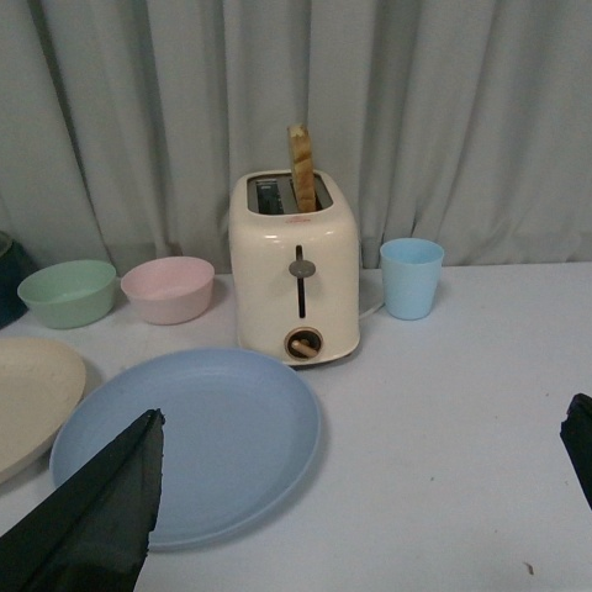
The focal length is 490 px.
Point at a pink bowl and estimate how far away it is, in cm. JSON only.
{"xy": [184, 280], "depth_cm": 68.2}
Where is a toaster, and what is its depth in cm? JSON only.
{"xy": [296, 262], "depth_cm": 45.6}
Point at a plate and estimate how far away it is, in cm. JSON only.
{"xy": [242, 416], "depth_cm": 46.9}
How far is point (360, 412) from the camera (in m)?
0.476
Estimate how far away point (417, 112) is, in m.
0.582
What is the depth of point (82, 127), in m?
0.609
